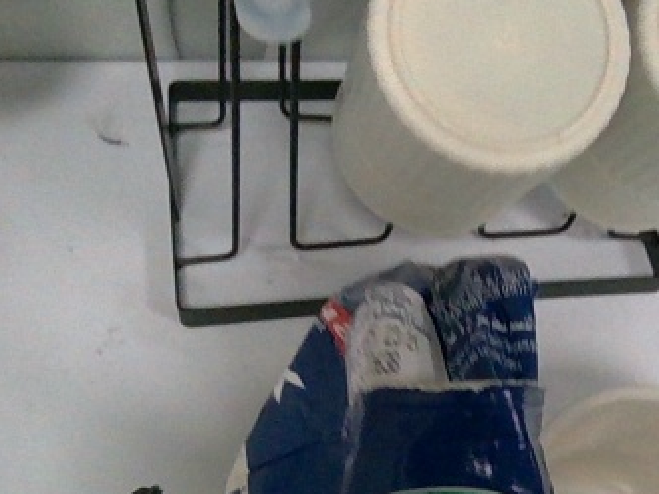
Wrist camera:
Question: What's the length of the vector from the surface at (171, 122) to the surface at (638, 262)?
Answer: about 9.2 in

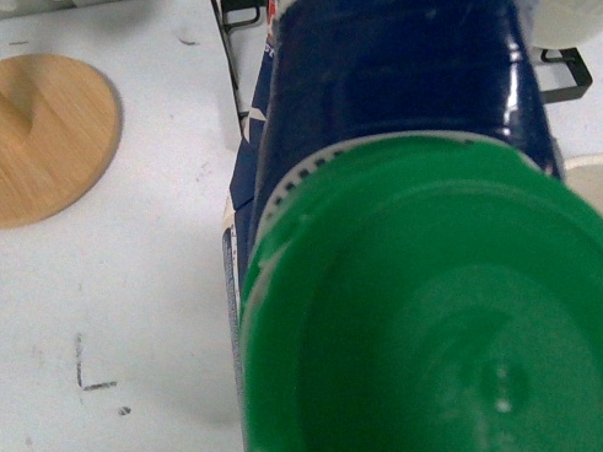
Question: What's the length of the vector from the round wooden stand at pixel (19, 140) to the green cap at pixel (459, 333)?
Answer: about 12.3 in

